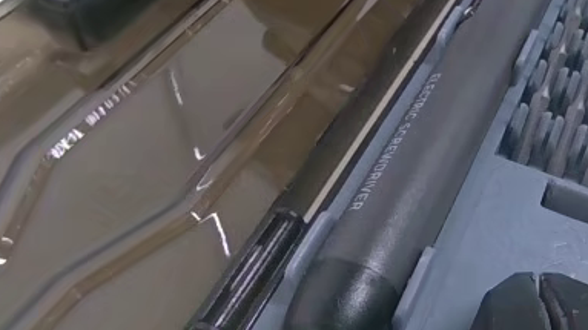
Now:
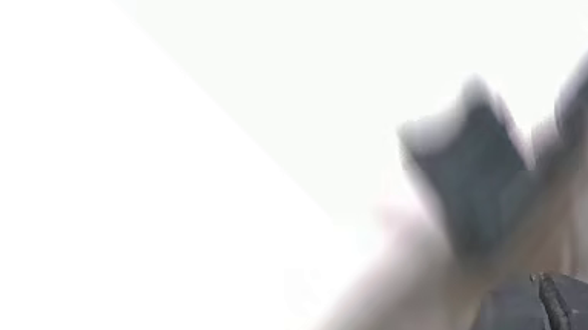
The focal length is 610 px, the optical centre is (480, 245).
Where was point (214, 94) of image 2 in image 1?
out of view
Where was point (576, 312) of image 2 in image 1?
on the gripper
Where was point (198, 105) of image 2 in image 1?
out of view
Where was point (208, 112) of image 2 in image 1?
out of view
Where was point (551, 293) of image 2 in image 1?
on the gripper
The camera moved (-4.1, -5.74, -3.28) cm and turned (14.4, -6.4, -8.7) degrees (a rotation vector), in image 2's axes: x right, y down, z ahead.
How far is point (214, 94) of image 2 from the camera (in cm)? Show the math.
Same point in image 1: out of view, so can't triangulate
Depth ≈ 29.8 cm
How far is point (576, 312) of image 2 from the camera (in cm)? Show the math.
Same point in image 1: it moves with the camera, so can't triangulate
Depth ≈ 7.5 cm
